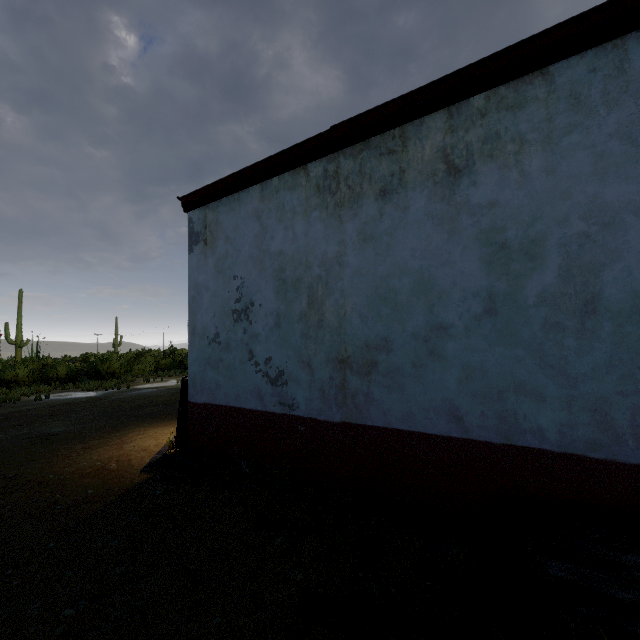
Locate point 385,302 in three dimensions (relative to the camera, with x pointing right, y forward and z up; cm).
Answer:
(70, 340, 19)

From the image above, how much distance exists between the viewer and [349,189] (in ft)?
12.1

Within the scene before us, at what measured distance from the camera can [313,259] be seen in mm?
3949

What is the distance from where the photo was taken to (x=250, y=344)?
450 cm

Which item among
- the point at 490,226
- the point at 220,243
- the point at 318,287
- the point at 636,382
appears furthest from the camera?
the point at 220,243

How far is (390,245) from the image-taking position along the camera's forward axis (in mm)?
3396

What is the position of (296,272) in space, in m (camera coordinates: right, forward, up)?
(-0.30, 4.09, 0.61)

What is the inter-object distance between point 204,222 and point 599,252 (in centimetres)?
498

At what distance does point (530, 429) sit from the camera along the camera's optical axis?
2648mm

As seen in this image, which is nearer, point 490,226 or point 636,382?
point 636,382

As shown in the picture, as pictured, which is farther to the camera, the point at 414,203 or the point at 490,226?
the point at 414,203

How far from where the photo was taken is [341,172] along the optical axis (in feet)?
12.4

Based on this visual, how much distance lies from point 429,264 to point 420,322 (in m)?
0.58

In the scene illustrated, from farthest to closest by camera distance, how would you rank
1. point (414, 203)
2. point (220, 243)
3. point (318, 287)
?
point (220, 243)
point (318, 287)
point (414, 203)

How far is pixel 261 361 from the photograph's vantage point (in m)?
4.37

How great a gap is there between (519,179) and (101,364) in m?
24.5

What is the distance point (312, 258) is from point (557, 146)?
2.53 m

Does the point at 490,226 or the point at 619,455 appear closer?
the point at 619,455

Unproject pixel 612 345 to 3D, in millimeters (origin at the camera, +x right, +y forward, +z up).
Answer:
(2182, 2387, -190)

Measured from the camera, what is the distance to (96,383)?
18359mm

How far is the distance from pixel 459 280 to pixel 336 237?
1485mm

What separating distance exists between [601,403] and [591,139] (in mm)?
2042

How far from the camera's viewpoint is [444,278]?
3076 mm
